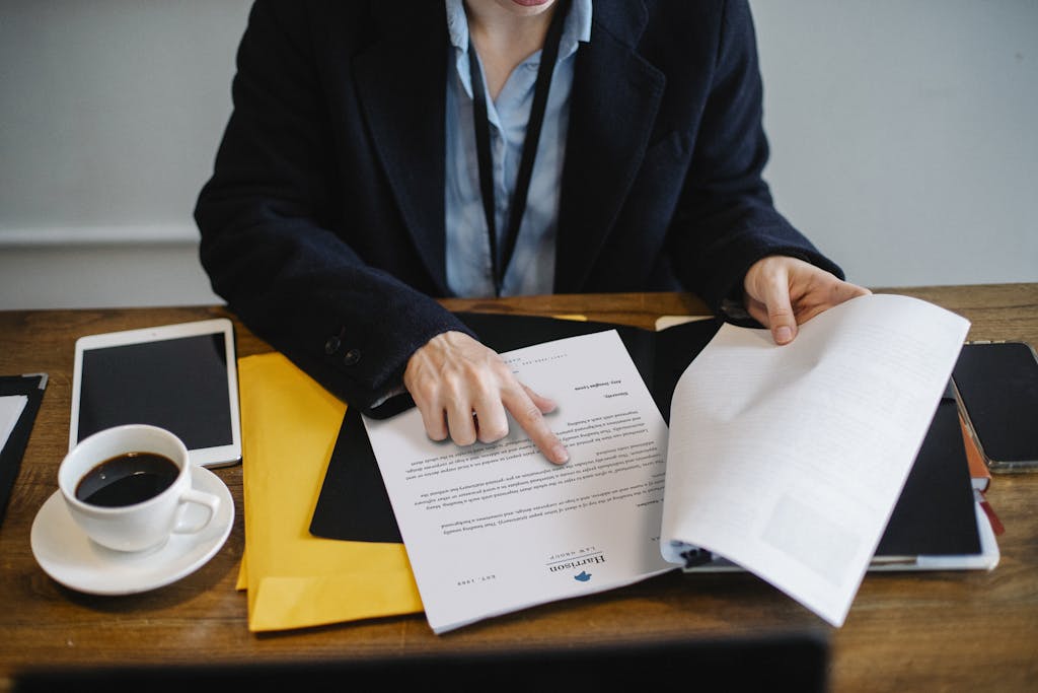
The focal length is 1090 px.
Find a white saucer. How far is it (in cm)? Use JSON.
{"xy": [127, 566], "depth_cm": 78.5}
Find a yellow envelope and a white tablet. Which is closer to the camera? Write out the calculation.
Yellow envelope: at (290, 505), depth ≈ 84.7 cm
White tablet: at (162, 387), depth ≈ 96.9 cm
Depths: 84.7 < 96.9
Closer to the camera: yellow envelope
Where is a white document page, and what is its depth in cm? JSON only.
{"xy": [806, 441], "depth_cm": 77.9}
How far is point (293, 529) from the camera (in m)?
0.829
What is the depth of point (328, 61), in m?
1.071
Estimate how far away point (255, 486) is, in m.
0.863
